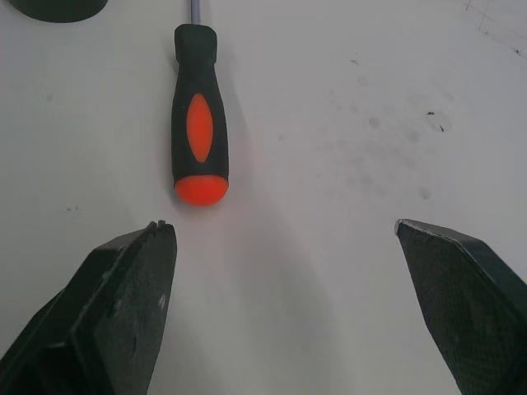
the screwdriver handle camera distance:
14 cm
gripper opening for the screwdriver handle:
2 cm
